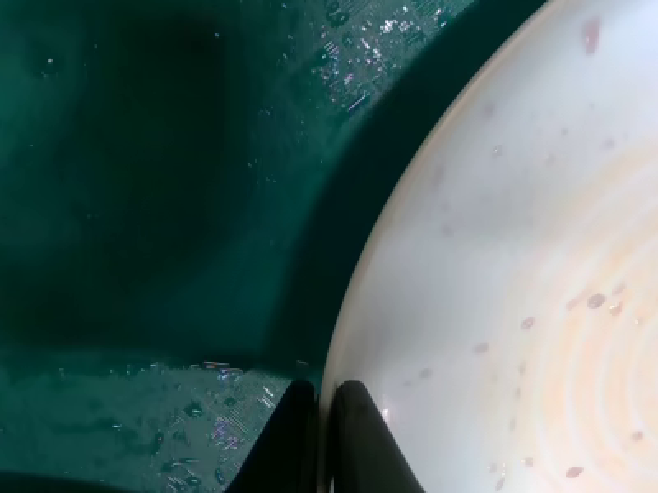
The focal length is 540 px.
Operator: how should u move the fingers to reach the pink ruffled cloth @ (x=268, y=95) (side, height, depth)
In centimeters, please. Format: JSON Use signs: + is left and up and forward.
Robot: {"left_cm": null, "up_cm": null, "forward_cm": null}
